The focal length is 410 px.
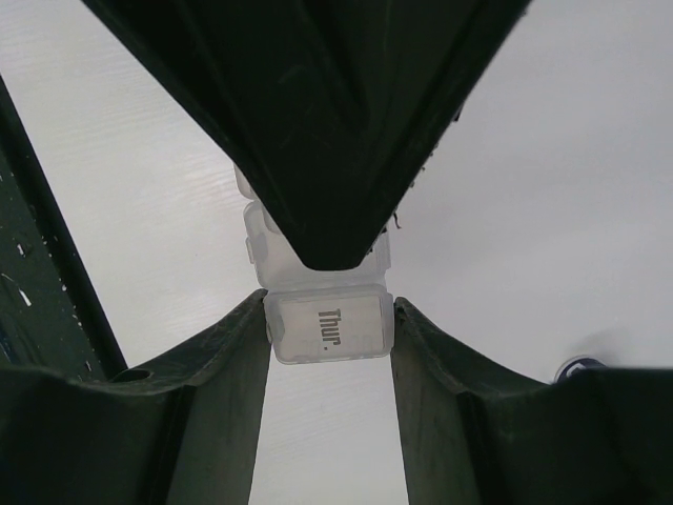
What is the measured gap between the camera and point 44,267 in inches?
12.07

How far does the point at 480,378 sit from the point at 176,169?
28.1 cm

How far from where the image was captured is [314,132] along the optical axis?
62mm

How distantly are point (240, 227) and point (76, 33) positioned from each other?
0.168 m

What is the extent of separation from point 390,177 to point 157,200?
0.281 m

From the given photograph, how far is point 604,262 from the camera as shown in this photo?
35.8 cm

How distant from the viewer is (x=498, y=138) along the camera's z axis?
32.2cm

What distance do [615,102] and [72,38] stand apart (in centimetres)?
40.4

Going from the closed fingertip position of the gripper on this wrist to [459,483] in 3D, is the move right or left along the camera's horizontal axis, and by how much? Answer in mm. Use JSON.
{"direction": "right", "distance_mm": 23}

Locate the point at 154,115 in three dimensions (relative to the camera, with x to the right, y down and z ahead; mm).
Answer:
(-131, -97, 290)

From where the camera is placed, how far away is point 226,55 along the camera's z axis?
57mm

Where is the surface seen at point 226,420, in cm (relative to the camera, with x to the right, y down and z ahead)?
(-2.4, 3.6, 8.9)

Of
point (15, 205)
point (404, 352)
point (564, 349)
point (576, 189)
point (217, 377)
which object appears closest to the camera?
point (217, 377)

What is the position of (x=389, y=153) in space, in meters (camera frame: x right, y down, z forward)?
(0.008, -0.014, 0.060)

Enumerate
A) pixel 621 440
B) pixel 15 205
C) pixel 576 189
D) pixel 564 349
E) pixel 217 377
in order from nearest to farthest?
pixel 621 440 < pixel 217 377 < pixel 15 205 < pixel 576 189 < pixel 564 349

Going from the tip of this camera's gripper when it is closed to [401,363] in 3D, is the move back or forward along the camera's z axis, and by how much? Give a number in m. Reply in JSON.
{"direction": "back", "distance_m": 0.030}

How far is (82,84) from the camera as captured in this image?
28.1 cm

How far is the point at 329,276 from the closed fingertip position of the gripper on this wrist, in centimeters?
3.1

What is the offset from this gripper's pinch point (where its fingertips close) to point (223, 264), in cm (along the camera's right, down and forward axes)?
(-8.7, -0.8, 17.2)

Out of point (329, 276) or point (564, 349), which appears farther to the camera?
point (564, 349)

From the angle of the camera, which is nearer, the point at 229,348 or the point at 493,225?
the point at 229,348

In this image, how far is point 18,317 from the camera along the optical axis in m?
0.313

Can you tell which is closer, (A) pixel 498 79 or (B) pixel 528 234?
(A) pixel 498 79

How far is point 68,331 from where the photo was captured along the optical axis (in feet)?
1.049

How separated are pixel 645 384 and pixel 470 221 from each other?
0.315 metres

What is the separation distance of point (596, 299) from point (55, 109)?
1.505 ft

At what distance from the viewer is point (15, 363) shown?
0.320 meters
